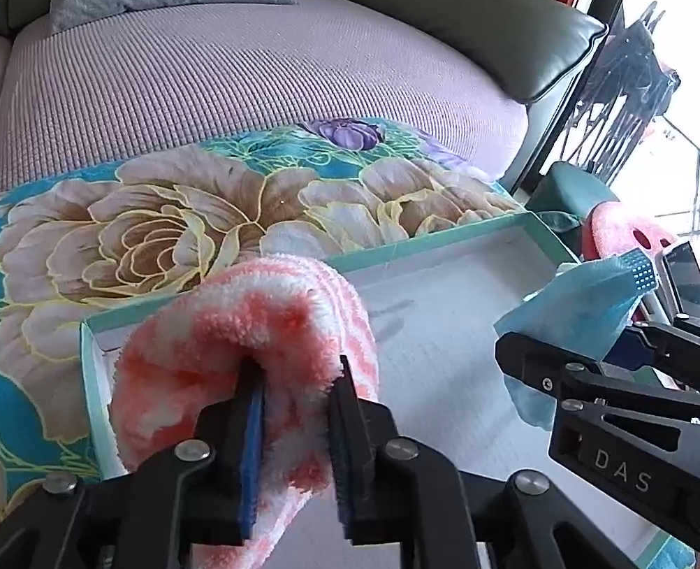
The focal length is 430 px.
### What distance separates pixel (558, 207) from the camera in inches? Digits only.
35.0

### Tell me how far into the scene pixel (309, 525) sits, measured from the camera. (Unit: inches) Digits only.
6.5

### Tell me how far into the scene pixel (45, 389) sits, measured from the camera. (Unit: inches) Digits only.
6.6

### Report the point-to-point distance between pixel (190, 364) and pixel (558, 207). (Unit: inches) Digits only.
38.1

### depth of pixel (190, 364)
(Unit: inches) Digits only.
3.7

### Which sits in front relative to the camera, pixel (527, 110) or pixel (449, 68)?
pixel (449, 68)

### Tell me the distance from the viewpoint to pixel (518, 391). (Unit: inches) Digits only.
7.0

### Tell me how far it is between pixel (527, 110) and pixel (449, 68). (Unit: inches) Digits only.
8.1

